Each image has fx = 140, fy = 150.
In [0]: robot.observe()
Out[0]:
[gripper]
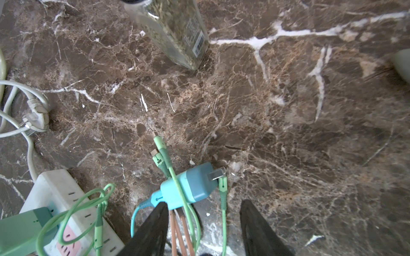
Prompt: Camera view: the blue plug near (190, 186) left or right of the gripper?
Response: Left

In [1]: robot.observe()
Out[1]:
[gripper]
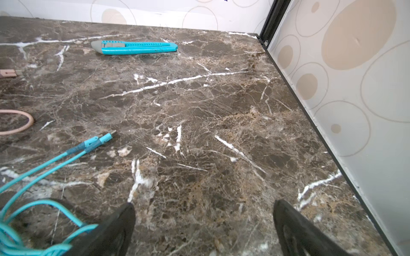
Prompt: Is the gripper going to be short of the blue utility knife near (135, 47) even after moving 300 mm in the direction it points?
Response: No

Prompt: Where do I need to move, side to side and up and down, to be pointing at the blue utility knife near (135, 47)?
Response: 131 mm to the left, then 90 mm up

